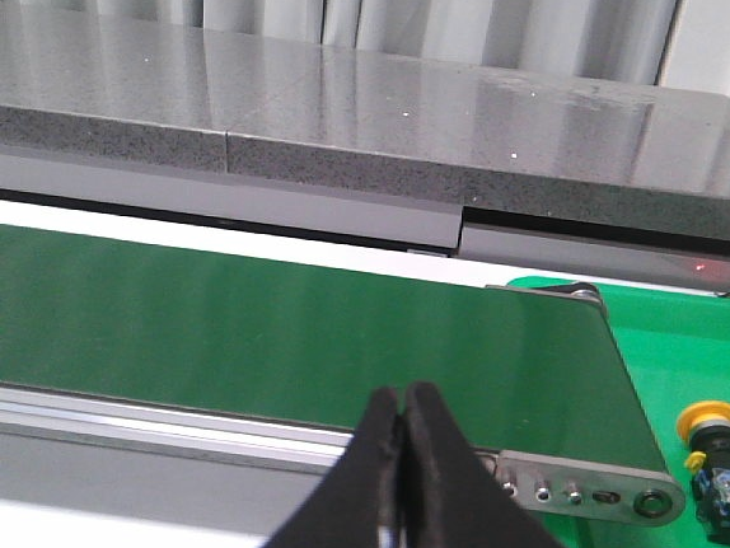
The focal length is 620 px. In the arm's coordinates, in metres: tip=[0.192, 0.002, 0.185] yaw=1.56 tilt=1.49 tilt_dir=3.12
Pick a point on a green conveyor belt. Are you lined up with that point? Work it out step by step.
Green conveyor belt: pixel (307, 335)
Going straight down, the gripper lands: below the image
Offset right in the image ≈ -0.051 m
Offset up in the image ≈ 0.199 m
Image right, in the arm's axes = (cos(yaw), sin(yaw)) = (cos(1.56), sin(1.56)) = (0.011, 1.000)
Image up, in the arm's axes = (-sin(yaw), cos(yaw)) = (-1.000, 0.011)
Move = offset right × image right + offset up × image up = -0.051 × (0.011, 1.000) + 0.199 × (-1.000, 0.011) = (-0.200, -0.049) m
New position = tip + move = (0.192, 0.002) + (-0.200, -0.049) = (-0.008, -0.047) m
Length of the move = √((-0.200)² + (-0.049)²) = 0.206 m
Lined up (within 0.02 m)? 0.206 ≥ 0.02, so no
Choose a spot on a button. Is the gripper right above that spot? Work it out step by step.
Button: pixel (725, 460)
Going straight down, the gripper lands: below the image
Offset right in the image ≈ 0.177 m
Offset up in the image ≈ 0.172 m
Image right, in the arm's axes = (cos(yaw), sin(yaw)) = (cos(1.56), sin(1.56)) = (0.011, 1.000)
Image up, in the arm's axes = (-sin(yaw), cos(yaw)) = (-1.000, 0.011)
Move = offset right × image right + offset up × image up = 0.177 × (0.011, 1.000) + 0.172 × (-1.000, 0.011) = (-0.170, 0.179) m
New position = tip + move = (0.192, 0.002) + (-0.170, 0.179) = (0.022, 0.181) m
Length of the move = √((-0.170)² + 0.179²) = 0.247 m
Lined up (within 0.02 m)? 0.247 ≥ 0.02, so no
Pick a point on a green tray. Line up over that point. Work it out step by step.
Green tray: pixel (661, 355)
Going straight down, the gripper lands: below the image
Offset right in the image ≈ 0.205 m
Offset up in the image ≈ 0.320 m
Image right, in the arm's axes = (cos(yaw), sin(yaw)) = (cos(1.56), sin(1.56)) = (0.011, 1.000)
Image up, in the arm's axes = (-sin(yaw), cos(yaw)) = (-1.000, 0.011)
Move = offset right × image right + offset up × image up = 0.205 × (0.011, 1.000) + 0.320 × (-1.000, 0.011) = (-0.318, 0.209) m
New position = tip + move = (0.192, 0.002) + (-0.318, 0.209) = (-0.126, 0.211) m
Length of the move = √((-0.318)² + 0.209²) = 0.381 m
Lined up already (within 0.02 m)? 0.381 ≥ 0.02, so no
